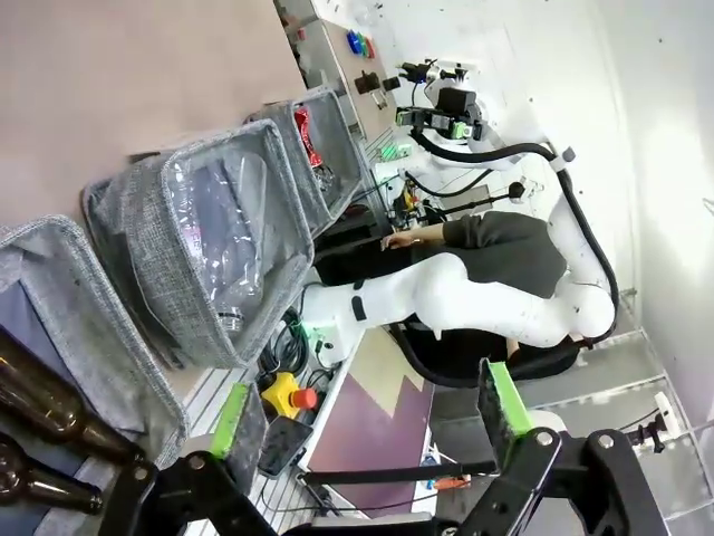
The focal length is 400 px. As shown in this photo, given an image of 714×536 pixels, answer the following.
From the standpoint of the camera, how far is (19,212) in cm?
25.7

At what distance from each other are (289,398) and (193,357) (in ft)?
1.329

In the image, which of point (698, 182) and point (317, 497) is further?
point (698, 182)

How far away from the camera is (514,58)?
2.802 m

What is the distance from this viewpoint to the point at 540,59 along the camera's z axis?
107.42 inches

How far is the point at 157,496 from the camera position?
82mm

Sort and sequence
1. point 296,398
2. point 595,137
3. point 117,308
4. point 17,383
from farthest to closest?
point 595,137 → point 296,398 → point 117,308 → point 17,383

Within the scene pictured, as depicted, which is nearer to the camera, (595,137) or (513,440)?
(513,440)

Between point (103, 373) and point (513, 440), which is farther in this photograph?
point (103, 373)

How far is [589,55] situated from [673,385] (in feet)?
9.233

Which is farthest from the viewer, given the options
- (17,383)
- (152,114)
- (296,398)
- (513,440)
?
(296,398)

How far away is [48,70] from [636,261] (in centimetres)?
402.5

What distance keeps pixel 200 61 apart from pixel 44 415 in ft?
1.769

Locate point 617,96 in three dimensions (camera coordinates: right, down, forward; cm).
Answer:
(208.2, -141.6, 254.0)

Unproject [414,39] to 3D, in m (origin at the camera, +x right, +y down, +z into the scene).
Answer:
(0.480, -1.954, 2.968)

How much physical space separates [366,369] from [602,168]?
119.42 inches

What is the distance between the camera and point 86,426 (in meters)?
0.248

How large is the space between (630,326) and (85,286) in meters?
4.195

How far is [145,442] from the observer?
31.2 cm

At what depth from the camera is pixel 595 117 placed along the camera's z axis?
9.116 feet

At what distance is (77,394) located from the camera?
0.251 meters

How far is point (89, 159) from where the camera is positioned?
33.8 centimetres

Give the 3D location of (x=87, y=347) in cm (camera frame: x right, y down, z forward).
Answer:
(-23.8, 6.5, 29.8)
